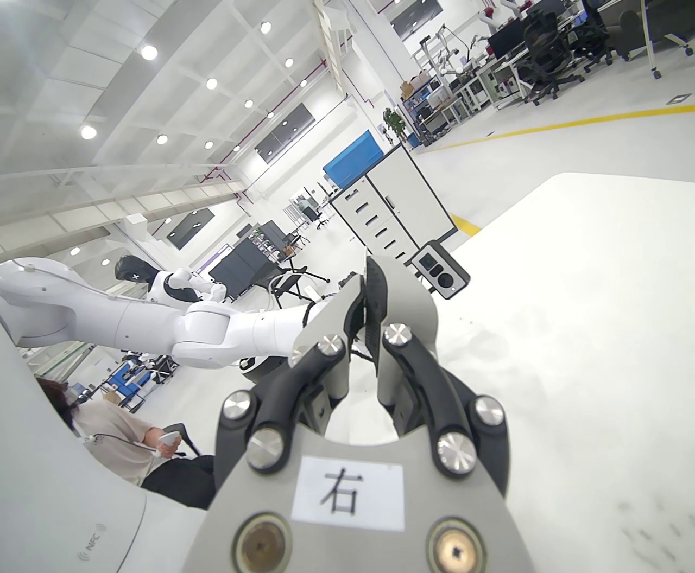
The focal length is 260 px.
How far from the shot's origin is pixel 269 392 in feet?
0.253

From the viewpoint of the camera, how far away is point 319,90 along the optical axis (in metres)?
6.546

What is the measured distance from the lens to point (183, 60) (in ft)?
12.936

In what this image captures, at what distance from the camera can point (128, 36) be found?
2.823m

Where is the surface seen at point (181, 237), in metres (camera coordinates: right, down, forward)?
(-4.550, -0.954, 6.525)

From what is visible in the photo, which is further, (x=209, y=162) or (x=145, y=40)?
(x=209, y=162)

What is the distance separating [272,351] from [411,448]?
460 mm

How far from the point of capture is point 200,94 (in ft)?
15.844

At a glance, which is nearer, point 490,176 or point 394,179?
point 394,179

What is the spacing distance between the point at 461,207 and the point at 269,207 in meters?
5.677

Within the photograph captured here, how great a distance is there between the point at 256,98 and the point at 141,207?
11.943 ft

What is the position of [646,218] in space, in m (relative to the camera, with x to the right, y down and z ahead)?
(0.401, -0.077, 0.338)

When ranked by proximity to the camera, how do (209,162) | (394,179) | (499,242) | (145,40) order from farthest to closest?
1. (209,162)
2. (145,40)
3. (394,179)
4. (499,242)

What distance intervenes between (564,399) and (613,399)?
0.040 m

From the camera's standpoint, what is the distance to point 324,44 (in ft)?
19.040

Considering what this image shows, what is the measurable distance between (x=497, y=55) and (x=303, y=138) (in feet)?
14.734

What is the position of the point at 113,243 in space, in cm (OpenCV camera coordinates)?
(-521.9, -64.2, 516.4)

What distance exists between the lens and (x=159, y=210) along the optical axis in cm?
578.9

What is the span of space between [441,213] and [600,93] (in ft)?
8.204

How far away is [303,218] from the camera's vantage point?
7.068m

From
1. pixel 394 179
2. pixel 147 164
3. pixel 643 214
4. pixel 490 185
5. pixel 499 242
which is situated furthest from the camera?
pixel 147 164

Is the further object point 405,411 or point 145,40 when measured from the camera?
point 145,40

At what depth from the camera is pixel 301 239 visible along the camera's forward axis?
22.371 ft
